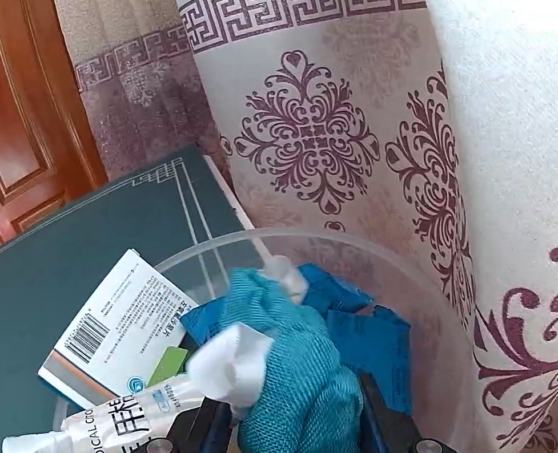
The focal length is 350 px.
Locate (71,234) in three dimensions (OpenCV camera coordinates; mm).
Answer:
(-284, 0, 425)

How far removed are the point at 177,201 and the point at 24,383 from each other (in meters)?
0.26

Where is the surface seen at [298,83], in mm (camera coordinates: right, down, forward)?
(15, -115, 266)

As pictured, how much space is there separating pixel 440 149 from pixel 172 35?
1.484 feet

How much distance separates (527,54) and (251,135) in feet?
0.88

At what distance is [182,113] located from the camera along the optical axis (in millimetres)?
532

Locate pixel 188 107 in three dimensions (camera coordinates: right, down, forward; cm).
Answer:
(-14.3, -19.3, 52.8)

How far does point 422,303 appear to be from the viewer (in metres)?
0.17

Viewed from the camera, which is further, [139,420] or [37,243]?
[37,243]

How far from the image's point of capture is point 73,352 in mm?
160

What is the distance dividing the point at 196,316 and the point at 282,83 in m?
0.19

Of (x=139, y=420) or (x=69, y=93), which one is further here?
(x=69, y=93)

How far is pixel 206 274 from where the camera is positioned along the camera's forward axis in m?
0.25

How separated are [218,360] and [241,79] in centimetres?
24.1

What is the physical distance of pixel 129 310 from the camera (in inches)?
7.65

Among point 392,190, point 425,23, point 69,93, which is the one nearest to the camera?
point 425,23

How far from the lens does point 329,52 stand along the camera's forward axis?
0.24m

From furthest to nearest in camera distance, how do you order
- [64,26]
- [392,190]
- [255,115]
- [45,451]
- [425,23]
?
[64,26], [255,115], [392,190], [425,23], [45,451]

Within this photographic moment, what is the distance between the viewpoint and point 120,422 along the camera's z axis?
0.343 ft

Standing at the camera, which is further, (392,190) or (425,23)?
(392,190)

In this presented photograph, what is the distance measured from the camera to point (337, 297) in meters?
0.20

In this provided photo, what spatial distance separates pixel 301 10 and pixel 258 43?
0.04m

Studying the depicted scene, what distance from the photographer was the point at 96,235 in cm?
40.0
